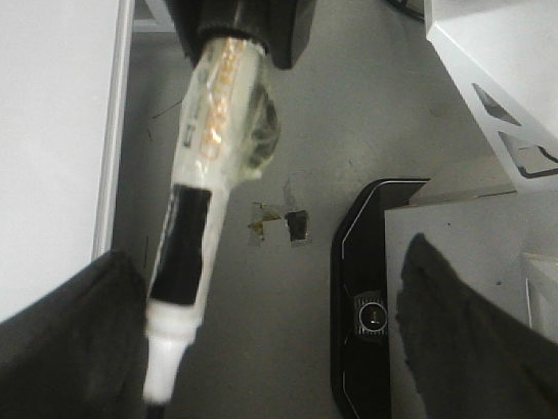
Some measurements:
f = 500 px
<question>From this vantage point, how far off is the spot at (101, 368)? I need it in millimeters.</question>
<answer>About 97mm.</answer>
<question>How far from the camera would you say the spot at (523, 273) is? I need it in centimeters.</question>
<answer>About 53.7cm.</answer>
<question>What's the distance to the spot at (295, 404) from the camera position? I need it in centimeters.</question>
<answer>About 106.0cm.</answer>
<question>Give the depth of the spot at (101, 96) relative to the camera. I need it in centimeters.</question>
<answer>About 45.6cm.</answer>
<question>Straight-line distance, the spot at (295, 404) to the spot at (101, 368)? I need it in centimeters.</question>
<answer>About 103.2cm.</answer>
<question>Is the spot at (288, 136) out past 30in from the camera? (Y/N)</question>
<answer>Y.</answer>
